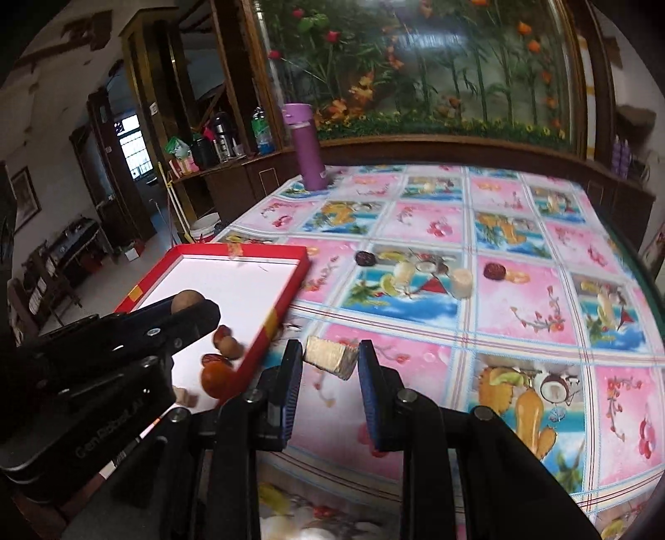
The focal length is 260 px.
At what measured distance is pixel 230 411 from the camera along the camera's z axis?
0.069 metres

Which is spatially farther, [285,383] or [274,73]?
[274,73]

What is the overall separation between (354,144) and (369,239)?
3.536ft

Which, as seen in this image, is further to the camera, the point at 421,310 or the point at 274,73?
the point at 274,73

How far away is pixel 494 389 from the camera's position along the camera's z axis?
164 mm

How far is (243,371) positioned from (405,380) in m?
0.138

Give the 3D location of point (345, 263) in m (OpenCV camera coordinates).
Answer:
(0.021, -0.022, 0.335)

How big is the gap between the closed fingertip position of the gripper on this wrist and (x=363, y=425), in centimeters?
8.7

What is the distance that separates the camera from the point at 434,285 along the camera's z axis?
0.272 m

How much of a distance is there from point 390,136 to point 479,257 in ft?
3.645

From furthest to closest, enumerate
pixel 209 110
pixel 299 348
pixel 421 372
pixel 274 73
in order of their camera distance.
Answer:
pixel 209 110 → pixel 274 73 → pixel 421 372 → pixel 299 348

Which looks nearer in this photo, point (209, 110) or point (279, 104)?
point (279, 104)

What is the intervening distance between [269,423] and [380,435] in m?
0.035

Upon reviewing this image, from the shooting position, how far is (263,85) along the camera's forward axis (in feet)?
3.792

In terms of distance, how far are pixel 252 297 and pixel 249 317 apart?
0.036 metres

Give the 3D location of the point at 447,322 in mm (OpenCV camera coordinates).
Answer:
(114, 41, 229)

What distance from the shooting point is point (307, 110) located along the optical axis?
1.558 ft

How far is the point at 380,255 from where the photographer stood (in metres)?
0.332

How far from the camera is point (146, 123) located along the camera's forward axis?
1.468 meters

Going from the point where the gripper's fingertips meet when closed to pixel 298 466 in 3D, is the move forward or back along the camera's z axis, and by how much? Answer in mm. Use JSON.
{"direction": "forward", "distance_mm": 21}

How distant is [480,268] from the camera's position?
274 mm

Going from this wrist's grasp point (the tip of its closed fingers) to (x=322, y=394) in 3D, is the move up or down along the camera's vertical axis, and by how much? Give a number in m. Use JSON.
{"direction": "down", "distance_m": 0.058}

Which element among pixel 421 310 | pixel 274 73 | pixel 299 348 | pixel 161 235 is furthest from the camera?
pixel 161 235

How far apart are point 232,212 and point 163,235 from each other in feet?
6.588

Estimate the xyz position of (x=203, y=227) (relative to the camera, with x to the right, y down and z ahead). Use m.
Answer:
(-0.986, -0.415, 1.804)

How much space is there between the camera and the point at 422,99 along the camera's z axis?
1.015m

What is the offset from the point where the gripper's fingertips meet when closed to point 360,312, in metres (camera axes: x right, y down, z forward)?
(0.031, -0.004, 0.134)
